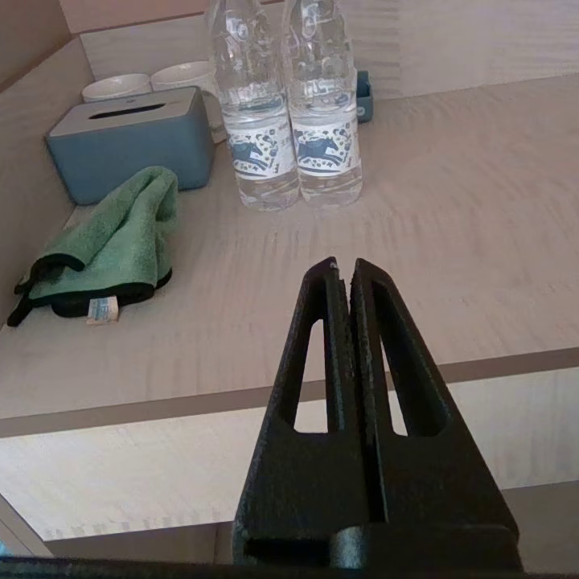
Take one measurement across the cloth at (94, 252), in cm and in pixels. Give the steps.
True size: about 8.2 cm
Opposite edges: (72, 226), (134, 301)
Size in the image = sqrt((134 - 72)^2 + (301 - 226)^2) = 97 px
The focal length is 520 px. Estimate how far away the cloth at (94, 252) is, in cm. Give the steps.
Distance from the camera = focal length * true size / size in the image = 520 * 8.2 / 97 = 44.0 cm
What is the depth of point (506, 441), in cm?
39.8
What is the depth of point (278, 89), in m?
0.47
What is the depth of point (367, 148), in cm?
63.3
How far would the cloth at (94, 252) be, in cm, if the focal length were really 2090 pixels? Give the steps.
Distance from the camera = focal length * true size / size in the image = 2090 * 8.2 / 97 = 176.7 cm
